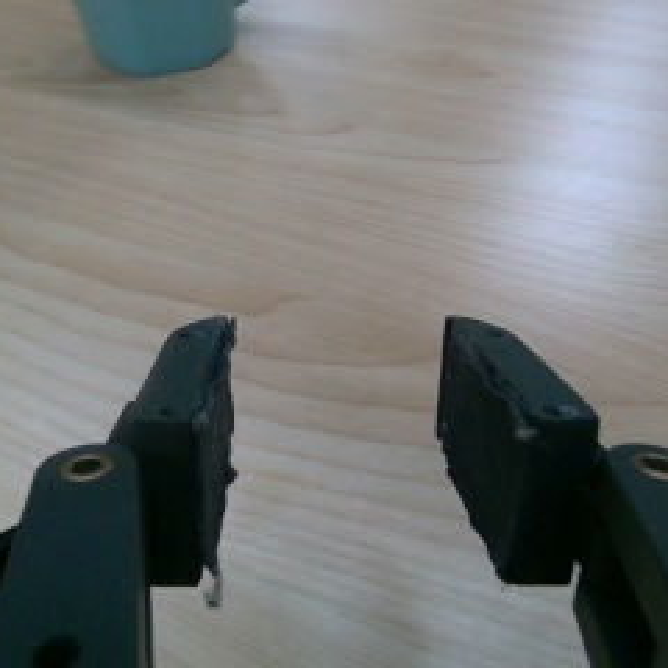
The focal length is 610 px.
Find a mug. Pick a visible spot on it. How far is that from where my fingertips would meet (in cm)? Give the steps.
Where the fingertips would meet: pixel (336, 368), depth ≈ 11.2 cm
Mug: pixel (157, 37), depth ≈ 27.0 cm
Ahead = object depth - fingertip depth = 27.0 - 11.2 = 15.8 cm
Right of the fingertips ≈ -6.8 cm
Down from the fingertips ≈ -13.9 cm
Distance = √(ahead² + right² + down²) = √(15.8² + (-6.8)² + (-13.9)²) = 22.1 cm
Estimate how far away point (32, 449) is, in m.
0.16
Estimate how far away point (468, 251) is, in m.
0.21
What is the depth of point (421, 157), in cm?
24.0
